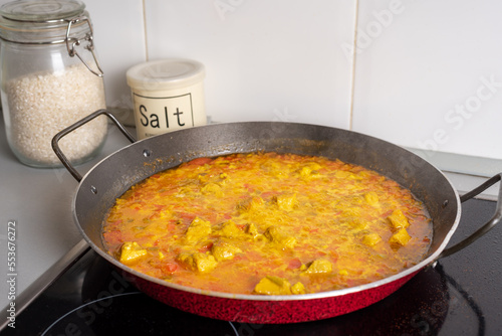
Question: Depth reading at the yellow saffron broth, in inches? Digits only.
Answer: 31.4

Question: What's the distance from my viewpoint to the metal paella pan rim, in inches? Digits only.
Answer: 25.5

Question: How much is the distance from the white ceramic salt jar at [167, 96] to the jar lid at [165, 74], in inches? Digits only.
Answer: 1.2

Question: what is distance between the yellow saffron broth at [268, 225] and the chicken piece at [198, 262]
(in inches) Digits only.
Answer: 3.8

